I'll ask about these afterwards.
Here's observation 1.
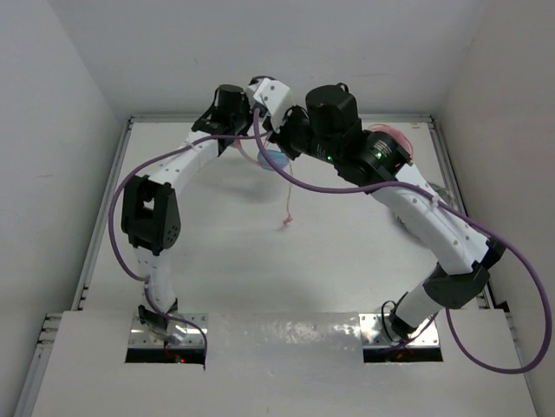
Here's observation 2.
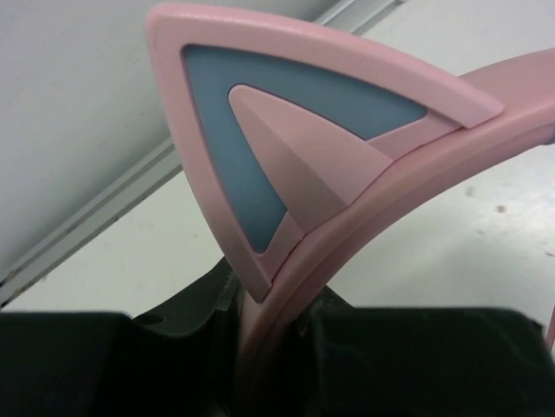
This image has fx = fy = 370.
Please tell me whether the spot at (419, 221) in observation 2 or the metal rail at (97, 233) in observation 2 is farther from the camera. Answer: Looks like the metal rail at (97, 233) in observation 2.
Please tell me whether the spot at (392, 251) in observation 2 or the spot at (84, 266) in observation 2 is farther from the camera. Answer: Probably the spot at (84, 266) in observation 2.
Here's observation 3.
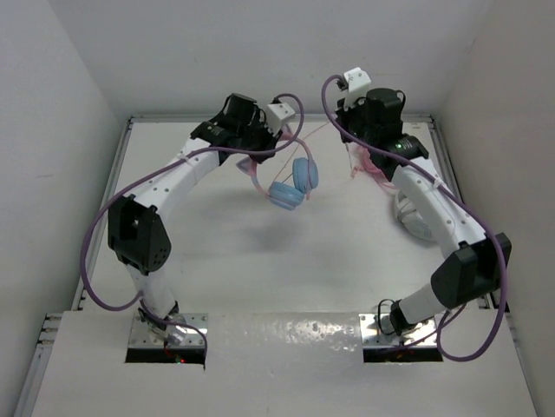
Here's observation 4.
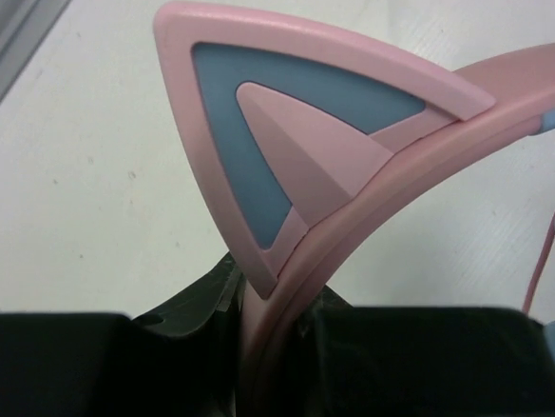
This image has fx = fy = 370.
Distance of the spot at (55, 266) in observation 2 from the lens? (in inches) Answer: That's 18.8 inches.
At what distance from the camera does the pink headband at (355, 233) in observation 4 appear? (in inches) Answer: It's about 2.7 inches away.
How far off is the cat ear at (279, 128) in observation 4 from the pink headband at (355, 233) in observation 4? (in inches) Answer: That's roughly 0.9 inches.
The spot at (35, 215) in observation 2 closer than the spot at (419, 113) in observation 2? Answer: nope
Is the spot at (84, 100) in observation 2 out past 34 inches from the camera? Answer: nope
